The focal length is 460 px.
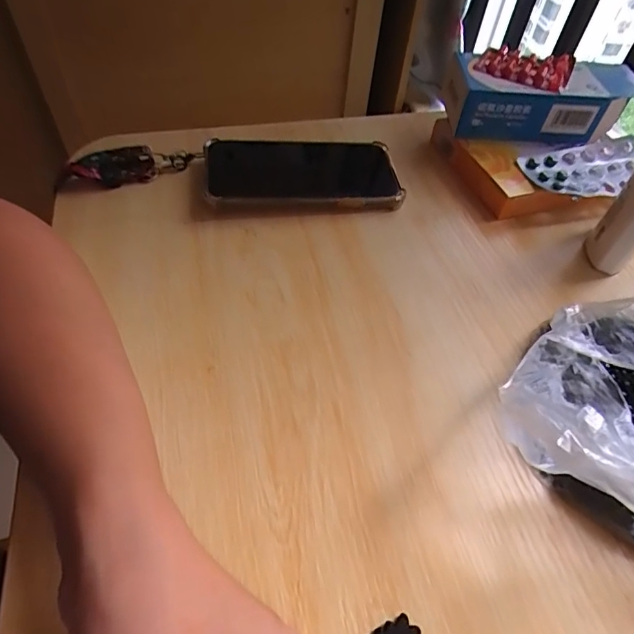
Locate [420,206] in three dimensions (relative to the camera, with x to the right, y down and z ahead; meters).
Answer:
(0.088, -0.094, 0.388)

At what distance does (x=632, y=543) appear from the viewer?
222mm

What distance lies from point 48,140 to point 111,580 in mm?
908

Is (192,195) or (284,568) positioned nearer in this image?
(284,568)

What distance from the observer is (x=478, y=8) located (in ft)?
3.046

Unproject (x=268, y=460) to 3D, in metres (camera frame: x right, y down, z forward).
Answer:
(-0.026, 0.077, 0.243)

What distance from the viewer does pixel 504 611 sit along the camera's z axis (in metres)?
0.206

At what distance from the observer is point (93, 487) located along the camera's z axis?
16.1cm

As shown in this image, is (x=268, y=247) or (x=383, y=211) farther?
(x=383, y=211)

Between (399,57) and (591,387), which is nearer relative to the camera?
(591,387)

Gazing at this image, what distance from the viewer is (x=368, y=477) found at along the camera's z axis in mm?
237

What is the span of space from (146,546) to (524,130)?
42.5cm

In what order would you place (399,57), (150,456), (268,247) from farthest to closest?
(399,57) > (268,247) > (150,456)

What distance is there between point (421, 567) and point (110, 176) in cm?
36.0

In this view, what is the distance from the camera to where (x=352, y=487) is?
23.4cm

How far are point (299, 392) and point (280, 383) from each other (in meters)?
0.012

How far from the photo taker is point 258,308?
11.85 inches

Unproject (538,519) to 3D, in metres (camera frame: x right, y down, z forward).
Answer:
(0.114, 0.104, 0.233)

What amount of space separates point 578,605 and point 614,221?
0.253 metres

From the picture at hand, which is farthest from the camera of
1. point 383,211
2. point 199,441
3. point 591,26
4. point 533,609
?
point 591,26

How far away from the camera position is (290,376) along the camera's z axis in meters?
0.271

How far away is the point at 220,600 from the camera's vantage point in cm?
15.1

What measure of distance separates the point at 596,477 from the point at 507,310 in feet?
0.558
